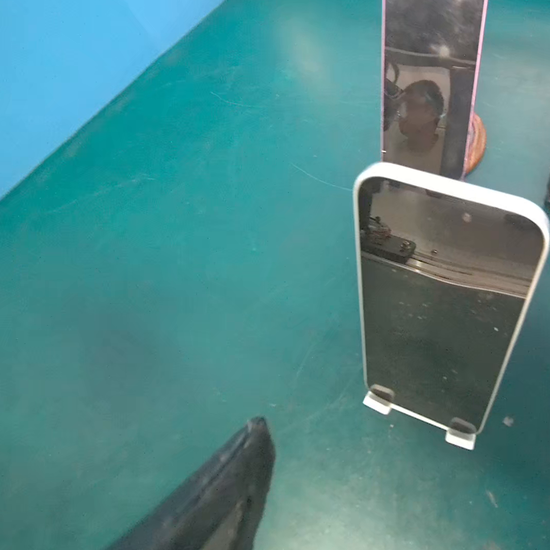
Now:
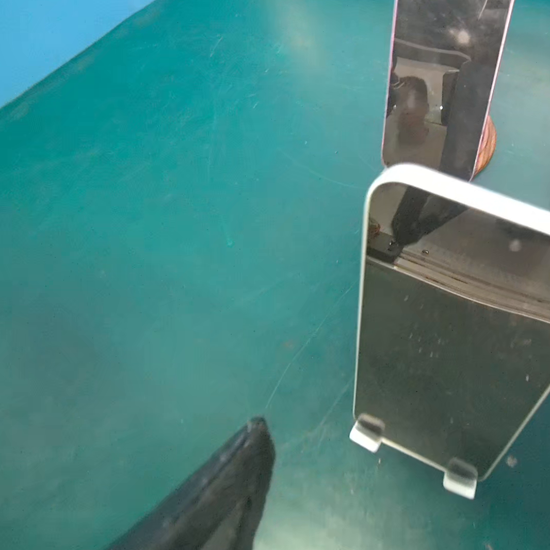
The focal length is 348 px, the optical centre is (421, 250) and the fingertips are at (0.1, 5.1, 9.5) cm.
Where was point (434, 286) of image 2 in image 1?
[423, 275]
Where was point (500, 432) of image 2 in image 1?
[487, 389]
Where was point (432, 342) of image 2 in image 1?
[424, 322]
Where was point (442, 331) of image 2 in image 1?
[433, 312]
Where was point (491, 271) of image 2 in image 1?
[463, 254]
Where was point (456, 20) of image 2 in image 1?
[437, 38]
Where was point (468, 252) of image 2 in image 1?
[444, 239]
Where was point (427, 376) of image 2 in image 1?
[423, 351]
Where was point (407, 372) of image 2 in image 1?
[406, 348]
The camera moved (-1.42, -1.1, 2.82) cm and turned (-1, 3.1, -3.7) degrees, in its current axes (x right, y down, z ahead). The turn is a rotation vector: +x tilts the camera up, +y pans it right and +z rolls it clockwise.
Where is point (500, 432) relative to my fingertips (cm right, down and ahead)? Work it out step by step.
Same point in image 1: (487, 389)
Lens distortion: small
With the camera's turn undone = (487, 389) rotated by (1, -3.1, 3.7) degrees = (459, 384)
Parallax in y = 384 - 432 = -48 px
Pixels from centre = 384 - 250 = 134 px
Depth = (focal length × move down - pixels from centre × move ahead) / parallax = (348 × (-1.1) - 134 × 2.82) / (-48) = (-382.8 - 377.88) / (-48) = -760.68 / (-48) = 15.8 cm
Right of the camera ≈ 3.6 cm
Down from the camera ≈ 7.8 cm
From the fingertips = (right, down, depth) - fingertips = (3.6, 7.8, 15.8) - (0.1, 5.1, 9.5) = (3.5, 2.7, 6.3) cm
Between the fingers? no
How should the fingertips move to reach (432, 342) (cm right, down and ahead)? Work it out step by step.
Same point in image 1: (424, 322)
Lens distortion: small
With the camera's turn undone = (424, 322) rotated by (1, -3.1, 3.7) degrees = (401, 315)
Parallax in x = 401 - 432 = -31 px
Pixels from centre = 401 - 421 = -20 px
Depth = (focal length × move right - pixels from centre × move ahead) / parallax = (348 × (-1.42) - (-20) × 2.82) / (-31) = (-494.16 - (-56.4)) / (-31) = -437.76 / (-31) = 14.1 cm
Right of the camera ≈ 0.4 cm
Down from the camera ≈ 3.5 cm
From the fingertips = (right, down, depth) - fingertips = (0.4, 3.5, 14.1) - (0.1, 5.1, 9.5) = (0.3, -1.6, 4.6) cm
Between the fingers? no
